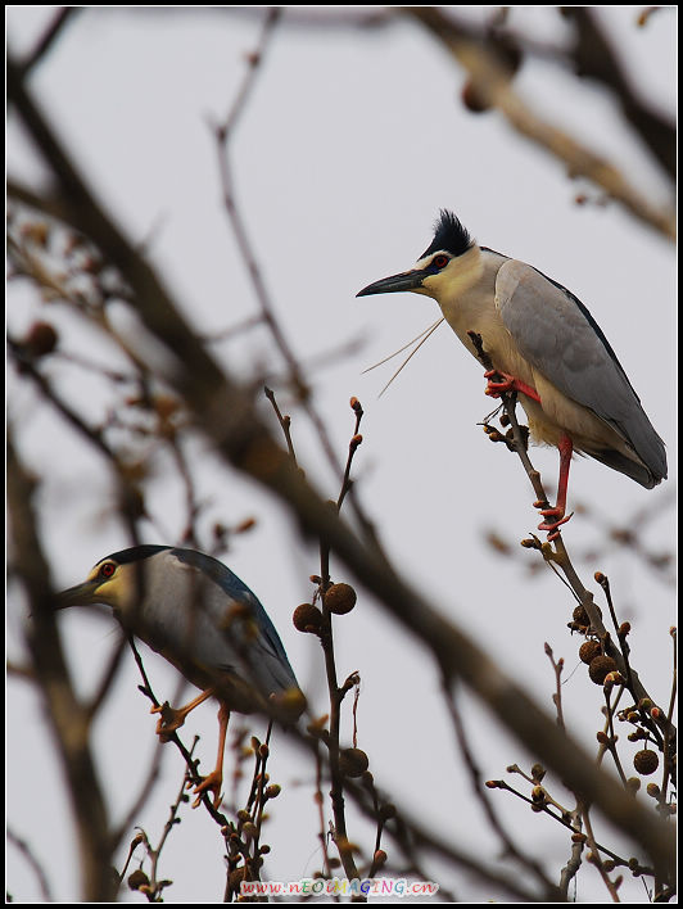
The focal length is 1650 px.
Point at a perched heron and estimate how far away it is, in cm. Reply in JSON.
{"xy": [537, 357], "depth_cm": 174.5}
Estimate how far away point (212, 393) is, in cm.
83.7
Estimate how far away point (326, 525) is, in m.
0.828
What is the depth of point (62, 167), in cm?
83.6
